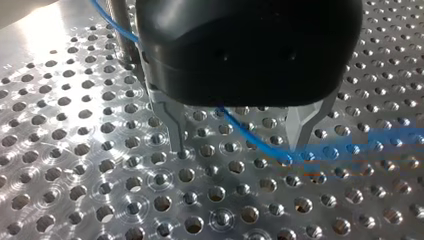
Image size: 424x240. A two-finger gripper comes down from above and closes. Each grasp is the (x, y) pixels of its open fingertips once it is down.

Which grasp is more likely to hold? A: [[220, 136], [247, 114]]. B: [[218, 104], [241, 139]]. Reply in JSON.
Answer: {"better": "A", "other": "slips"}

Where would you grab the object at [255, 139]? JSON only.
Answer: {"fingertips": [[229, 145], [259, 121]]}

